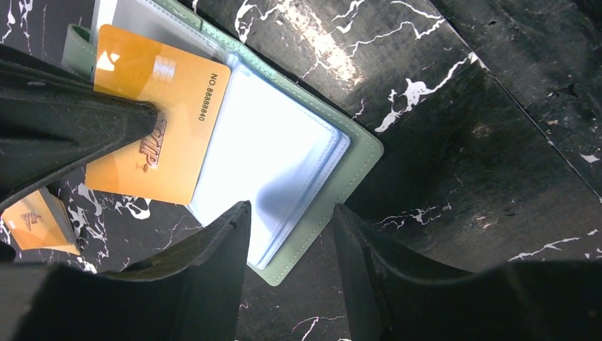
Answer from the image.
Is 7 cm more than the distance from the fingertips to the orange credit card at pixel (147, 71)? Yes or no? No
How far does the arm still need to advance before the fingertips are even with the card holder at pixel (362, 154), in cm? 1.1
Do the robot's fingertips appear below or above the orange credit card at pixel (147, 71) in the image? Below
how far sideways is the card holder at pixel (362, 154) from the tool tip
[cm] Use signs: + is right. 3.2
